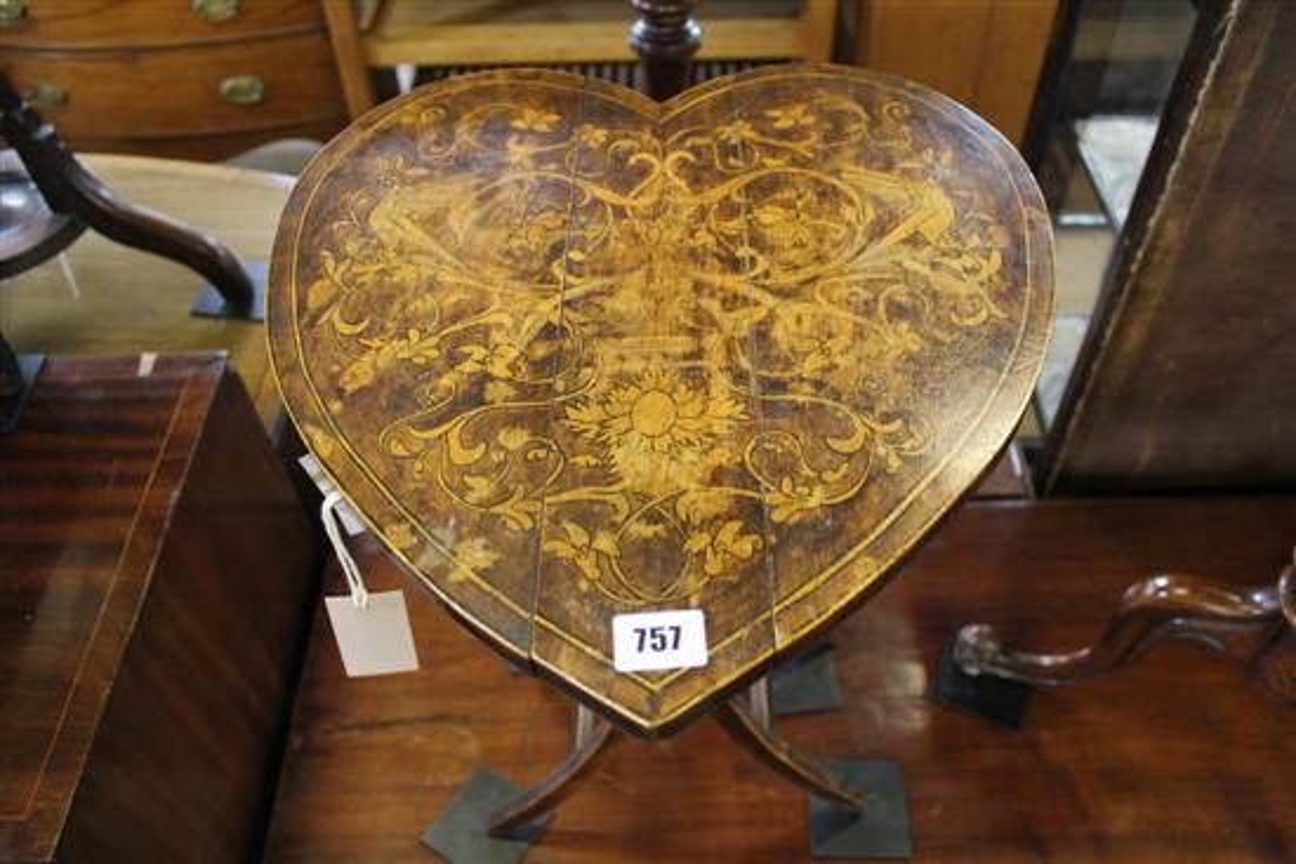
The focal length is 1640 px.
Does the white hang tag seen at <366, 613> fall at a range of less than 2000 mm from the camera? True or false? true
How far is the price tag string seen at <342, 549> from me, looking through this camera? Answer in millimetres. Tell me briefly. The distance between the lens and the price tag string seen at <342, 549> is 990 mm.
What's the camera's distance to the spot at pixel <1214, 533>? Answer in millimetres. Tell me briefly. The estimated depth of the spot at pixel <1214, 533> from the camera is 1381 mm.
